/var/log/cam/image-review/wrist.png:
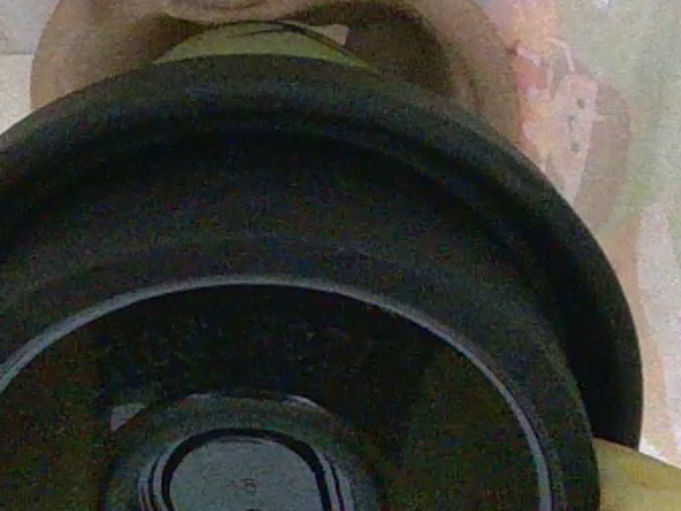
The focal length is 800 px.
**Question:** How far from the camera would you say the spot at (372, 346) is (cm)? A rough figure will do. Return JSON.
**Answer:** {"answer_cm": 8}

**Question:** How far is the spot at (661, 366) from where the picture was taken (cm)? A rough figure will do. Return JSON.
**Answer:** {"answer_cm": 28}

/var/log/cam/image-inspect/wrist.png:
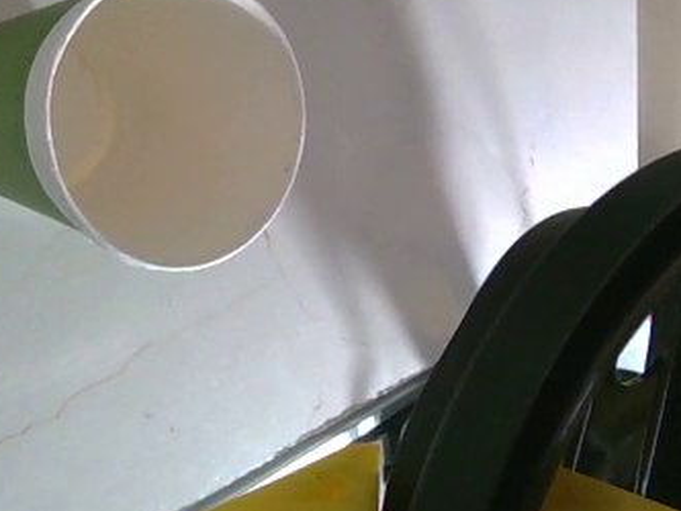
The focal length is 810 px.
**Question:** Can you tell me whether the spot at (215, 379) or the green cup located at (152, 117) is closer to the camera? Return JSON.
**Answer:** {"answer": "green cup located at (152, 117)"}

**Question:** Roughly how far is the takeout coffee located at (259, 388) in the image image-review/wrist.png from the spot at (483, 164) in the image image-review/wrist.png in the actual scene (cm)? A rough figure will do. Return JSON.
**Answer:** {"answer_cm": 3}

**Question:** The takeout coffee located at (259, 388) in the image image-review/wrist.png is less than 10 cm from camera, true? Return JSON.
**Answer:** {"answer": true}

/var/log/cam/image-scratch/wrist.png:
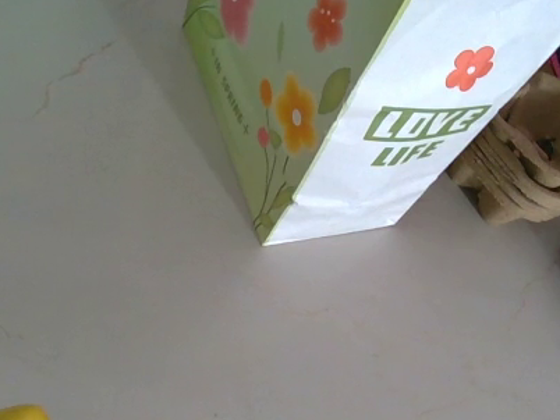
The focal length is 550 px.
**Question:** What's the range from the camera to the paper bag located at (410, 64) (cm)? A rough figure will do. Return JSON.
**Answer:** {"answer_cm": 24}

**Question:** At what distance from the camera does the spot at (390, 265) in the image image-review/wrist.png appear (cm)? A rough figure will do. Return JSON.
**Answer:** {"answer_cm": 7}

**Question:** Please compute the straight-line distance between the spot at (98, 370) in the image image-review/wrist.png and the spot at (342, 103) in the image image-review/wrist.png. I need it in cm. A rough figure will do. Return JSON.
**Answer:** {"answer_cm": 4}

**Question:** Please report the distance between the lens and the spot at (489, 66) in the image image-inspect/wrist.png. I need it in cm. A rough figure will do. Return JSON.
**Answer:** {"answer_cm": 52}

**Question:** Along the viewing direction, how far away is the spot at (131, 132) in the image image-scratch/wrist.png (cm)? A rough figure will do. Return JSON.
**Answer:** {"answer_cm": 37}

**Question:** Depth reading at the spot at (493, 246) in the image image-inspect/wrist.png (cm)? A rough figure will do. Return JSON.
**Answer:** {"answer_cm": 55}

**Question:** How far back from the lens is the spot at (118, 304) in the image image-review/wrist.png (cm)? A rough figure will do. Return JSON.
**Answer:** {"answer_cm": 7}

